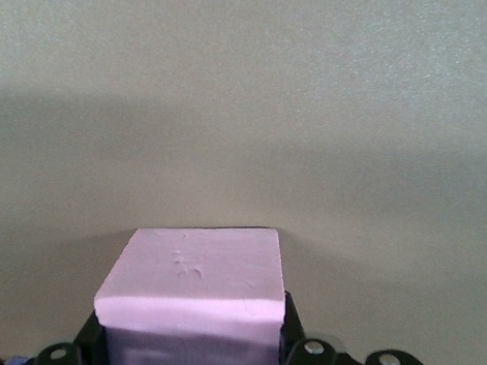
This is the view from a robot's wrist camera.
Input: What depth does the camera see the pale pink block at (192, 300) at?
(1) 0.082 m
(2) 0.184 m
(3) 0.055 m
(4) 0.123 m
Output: 4
